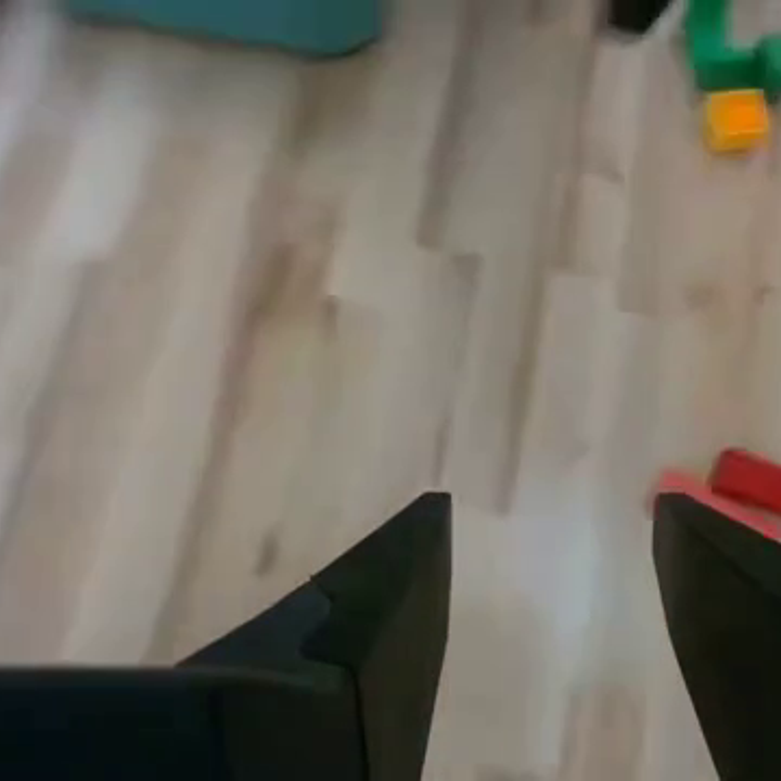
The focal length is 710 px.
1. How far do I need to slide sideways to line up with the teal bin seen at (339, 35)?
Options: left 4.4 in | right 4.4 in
left 4.4 in
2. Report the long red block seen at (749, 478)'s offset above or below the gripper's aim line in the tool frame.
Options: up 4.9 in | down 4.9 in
down 4.9 in
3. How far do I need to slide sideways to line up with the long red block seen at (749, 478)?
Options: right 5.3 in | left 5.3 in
right 5.3 in
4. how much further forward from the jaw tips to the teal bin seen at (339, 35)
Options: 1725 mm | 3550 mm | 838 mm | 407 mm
407 mm
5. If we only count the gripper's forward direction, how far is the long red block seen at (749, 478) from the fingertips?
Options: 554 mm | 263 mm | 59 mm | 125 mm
263 mm
